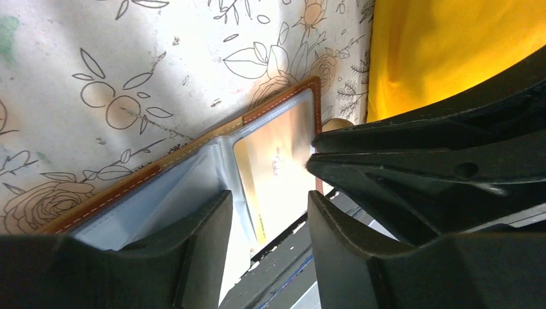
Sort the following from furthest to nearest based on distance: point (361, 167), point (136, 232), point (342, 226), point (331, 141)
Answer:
point (331, 141) → point (361, 167) → point (136, 232) → point (342, 226)

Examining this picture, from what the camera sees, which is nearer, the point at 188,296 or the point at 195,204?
the point at 188,296

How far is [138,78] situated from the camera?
0.097 metres

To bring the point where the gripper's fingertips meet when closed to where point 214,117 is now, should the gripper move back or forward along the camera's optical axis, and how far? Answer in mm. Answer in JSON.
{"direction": "back", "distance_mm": 22}

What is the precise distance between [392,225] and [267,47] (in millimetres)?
117

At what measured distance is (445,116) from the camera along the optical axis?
134mm

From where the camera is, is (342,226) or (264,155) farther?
(264,155)

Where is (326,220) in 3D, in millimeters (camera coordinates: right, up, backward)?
(18, -22, -98)

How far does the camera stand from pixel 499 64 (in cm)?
16.1

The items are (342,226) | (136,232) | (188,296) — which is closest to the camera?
(188,296)

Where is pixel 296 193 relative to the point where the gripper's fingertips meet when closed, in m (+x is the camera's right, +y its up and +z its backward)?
(0.019, -0.008, -0.056)

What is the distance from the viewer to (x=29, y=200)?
0.295 feet

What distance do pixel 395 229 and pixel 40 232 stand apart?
162 mm

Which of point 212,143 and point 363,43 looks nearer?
point 212,143

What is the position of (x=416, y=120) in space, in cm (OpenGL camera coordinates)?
(7.3, 1.9, -14.2)

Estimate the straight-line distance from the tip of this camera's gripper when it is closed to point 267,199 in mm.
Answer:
34

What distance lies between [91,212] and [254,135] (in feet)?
0.262

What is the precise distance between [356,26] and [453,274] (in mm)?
170

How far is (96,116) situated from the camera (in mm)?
93

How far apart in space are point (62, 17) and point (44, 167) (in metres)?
0.047

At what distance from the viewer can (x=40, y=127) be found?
0.084 meters

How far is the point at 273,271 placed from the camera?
0.778 ft

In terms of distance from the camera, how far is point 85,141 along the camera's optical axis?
0.094 metres

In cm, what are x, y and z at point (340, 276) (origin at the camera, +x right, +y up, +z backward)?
(1.8, -3.3, -7.6)

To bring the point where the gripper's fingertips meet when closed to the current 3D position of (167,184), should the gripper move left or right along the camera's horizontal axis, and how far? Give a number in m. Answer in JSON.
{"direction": "left", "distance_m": 0.045}

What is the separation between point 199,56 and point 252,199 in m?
0.091

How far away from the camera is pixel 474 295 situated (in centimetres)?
3.1
